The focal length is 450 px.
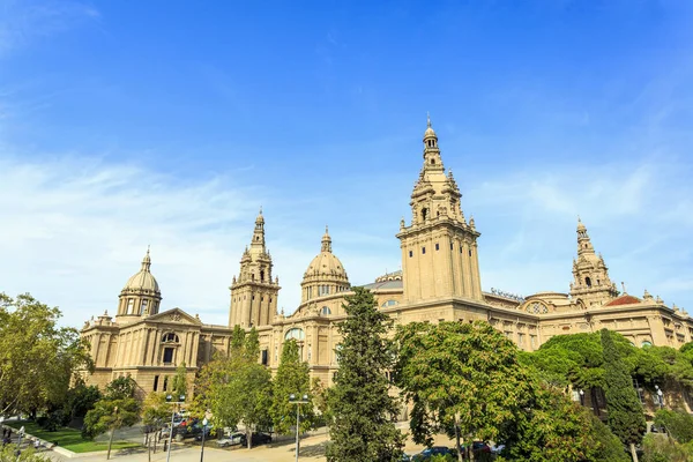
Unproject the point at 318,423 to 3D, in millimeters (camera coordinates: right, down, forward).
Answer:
(-2791, 18966, 44062)

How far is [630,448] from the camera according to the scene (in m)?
36.2

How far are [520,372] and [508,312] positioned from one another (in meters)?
38.4

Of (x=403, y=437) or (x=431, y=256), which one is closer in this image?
(x=403, y=437)

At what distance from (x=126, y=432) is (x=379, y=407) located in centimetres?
3989

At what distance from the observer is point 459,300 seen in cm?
5597

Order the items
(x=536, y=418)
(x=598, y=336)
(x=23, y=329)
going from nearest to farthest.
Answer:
(x=536, y=418) < (x=23, y=329) < (x=598, y=336)

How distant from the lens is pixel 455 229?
60656 millimetres

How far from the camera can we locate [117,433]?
53750mm

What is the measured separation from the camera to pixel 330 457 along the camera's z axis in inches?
1193

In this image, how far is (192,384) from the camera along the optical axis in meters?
74.9

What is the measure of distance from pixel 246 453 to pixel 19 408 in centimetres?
2640

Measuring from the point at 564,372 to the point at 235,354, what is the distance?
44.6 meters

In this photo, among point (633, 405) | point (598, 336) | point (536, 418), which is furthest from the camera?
point (598, 336)

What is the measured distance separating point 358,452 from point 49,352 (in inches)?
1292

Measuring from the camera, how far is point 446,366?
3073cm

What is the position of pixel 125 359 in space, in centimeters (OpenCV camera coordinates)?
(-3880, 2259, 7838)

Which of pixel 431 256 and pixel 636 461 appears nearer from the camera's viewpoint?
pixel 636 461

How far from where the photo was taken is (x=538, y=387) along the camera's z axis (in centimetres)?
3120

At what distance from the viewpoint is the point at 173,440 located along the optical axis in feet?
158

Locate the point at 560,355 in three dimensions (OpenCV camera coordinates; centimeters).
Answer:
(2440, 1414, 5088)

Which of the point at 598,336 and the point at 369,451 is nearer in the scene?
the point at 369,451

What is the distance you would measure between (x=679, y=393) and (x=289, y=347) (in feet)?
163
